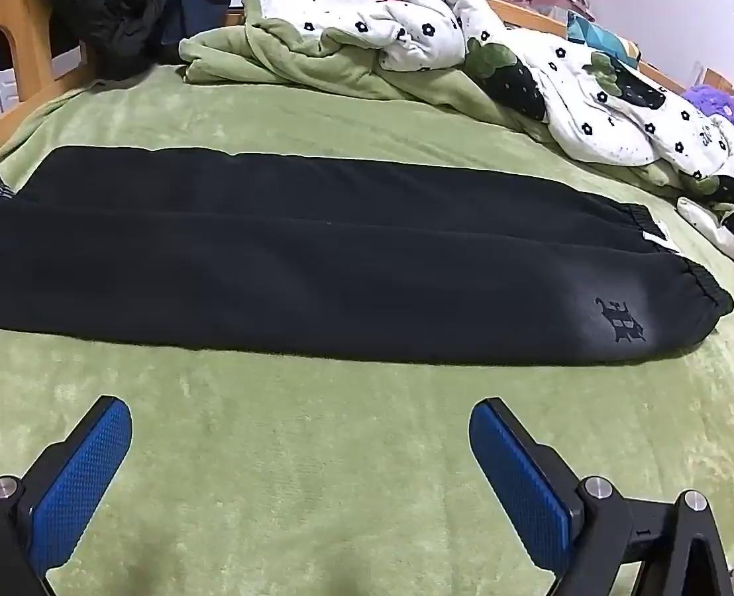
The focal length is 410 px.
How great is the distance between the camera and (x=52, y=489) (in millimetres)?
58

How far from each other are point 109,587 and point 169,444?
0.340 feet

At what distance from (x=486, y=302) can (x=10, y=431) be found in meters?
0.391

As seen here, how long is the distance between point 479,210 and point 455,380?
0.807 ft

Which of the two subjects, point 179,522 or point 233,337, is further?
point 233,337

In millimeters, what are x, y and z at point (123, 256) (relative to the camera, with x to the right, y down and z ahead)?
(-212, -36, 311)

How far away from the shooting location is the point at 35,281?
272 millimetres

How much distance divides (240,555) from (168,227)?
287mm

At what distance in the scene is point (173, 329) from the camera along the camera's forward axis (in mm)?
285

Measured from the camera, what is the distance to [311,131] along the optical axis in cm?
62.1

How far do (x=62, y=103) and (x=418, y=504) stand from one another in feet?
2.967

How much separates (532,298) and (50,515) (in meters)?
0.393

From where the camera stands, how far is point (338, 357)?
0.309 m

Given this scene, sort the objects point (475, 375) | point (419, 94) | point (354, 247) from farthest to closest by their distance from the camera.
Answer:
1. point (419, 94)
2. point (354, 247)
3. point (475, 375)

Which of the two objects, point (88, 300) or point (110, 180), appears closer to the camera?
point (88, 300)

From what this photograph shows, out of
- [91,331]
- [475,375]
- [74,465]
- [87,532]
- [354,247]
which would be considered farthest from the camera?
[354,247]

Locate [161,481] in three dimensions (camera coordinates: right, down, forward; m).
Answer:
(-0.118, 0.112, 0.203)

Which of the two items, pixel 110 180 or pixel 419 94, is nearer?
pixel 110 180

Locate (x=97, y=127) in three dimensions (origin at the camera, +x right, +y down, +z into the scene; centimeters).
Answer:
(-47.1, -30.7, 56.2)

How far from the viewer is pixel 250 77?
0.721 metres

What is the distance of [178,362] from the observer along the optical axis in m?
0.275

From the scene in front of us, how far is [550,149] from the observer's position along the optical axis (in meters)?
0.777

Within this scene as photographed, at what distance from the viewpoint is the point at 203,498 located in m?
0.205
